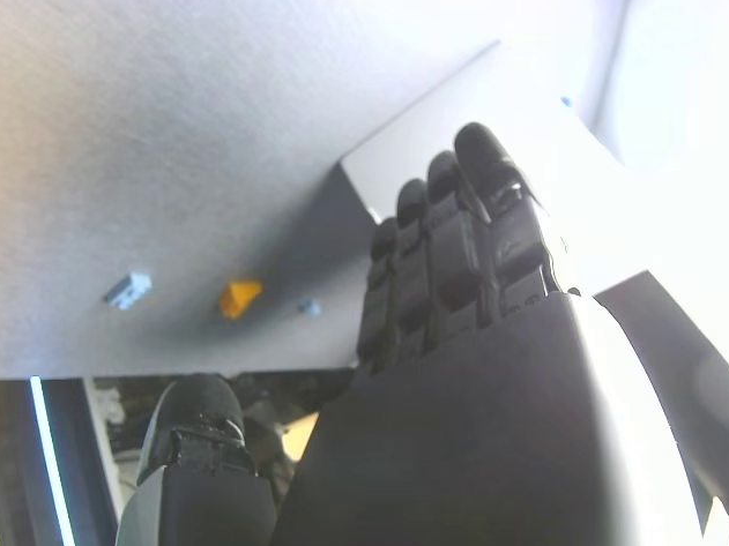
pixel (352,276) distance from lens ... 49.0 cm
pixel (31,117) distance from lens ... 17.9 cm
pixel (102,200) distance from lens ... 23.3 cm
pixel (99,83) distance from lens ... 17.9 cm
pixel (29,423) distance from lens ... 52.2 cm
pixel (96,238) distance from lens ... 25.6 cm
